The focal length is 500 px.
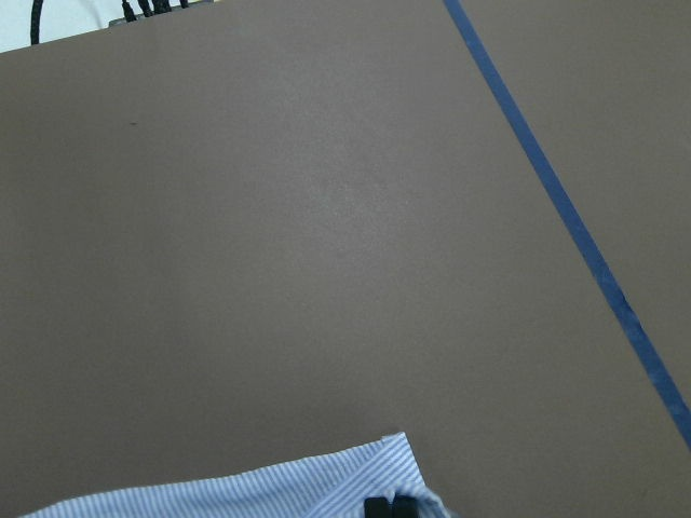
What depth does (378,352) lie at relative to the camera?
0.244 meters

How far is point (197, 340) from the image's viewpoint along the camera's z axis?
0.244 meters

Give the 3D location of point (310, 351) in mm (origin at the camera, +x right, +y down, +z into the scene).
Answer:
(-18, 46, 243)

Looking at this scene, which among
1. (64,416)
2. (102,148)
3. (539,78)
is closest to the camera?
(64,416)

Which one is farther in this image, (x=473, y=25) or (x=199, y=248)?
(x=473, y=25)

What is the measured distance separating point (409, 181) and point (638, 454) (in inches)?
6.83

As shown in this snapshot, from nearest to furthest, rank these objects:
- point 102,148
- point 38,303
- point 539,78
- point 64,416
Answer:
point 64,416, point 38,303, point 102,148, point 539,78

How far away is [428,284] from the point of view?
258 millimetres

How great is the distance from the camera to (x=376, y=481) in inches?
8.50

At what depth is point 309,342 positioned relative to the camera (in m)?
0.245

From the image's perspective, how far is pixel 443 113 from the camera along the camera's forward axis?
299mm

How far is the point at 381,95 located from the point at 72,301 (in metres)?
0.207

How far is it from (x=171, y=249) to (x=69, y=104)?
0.391ft

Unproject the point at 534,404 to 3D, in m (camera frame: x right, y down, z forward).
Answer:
(0.089, 0.069, 0.235)

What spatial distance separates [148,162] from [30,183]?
0.065m

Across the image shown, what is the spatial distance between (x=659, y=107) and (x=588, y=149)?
5.9 cm

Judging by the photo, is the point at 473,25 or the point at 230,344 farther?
the point at 473,25

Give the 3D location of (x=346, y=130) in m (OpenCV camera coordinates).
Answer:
(-0.001, -0.075, 0.294)

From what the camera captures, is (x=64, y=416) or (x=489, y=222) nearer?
(x=64, y=416)

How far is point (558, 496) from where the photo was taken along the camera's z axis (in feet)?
0.722

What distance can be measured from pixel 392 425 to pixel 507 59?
0.235 m

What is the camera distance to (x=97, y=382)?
0.235 m

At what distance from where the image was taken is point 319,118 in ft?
0.974
